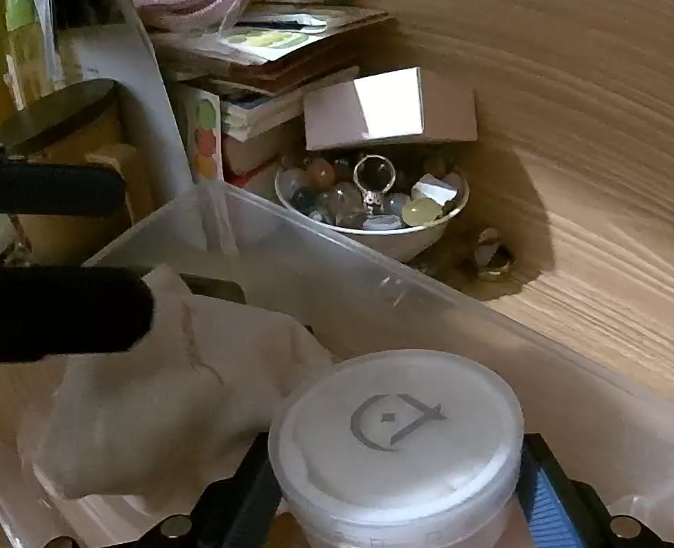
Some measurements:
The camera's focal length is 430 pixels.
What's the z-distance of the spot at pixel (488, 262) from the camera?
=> 10.0 in from the camera.
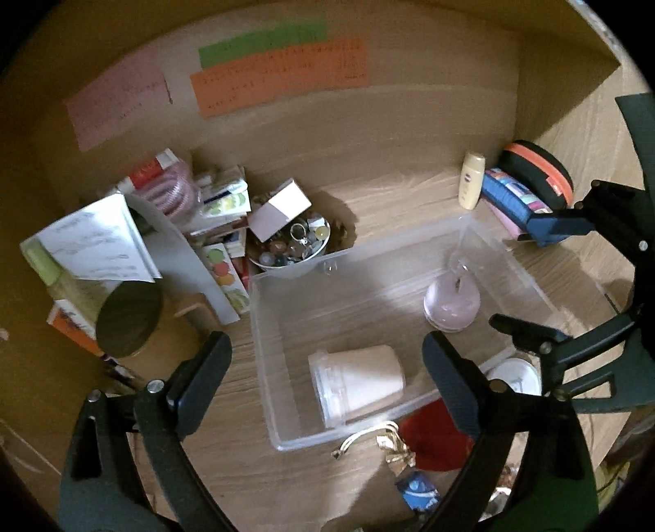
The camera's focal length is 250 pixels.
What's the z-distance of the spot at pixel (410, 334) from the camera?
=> 9.9 in from the camera.
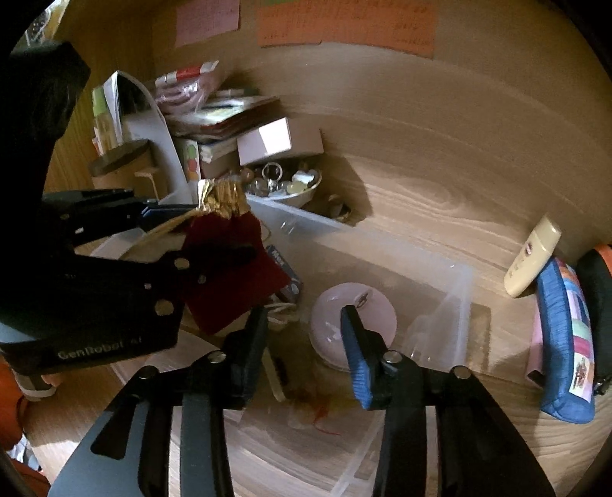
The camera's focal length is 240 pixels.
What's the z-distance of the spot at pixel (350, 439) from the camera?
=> 4.6 in from the camera.
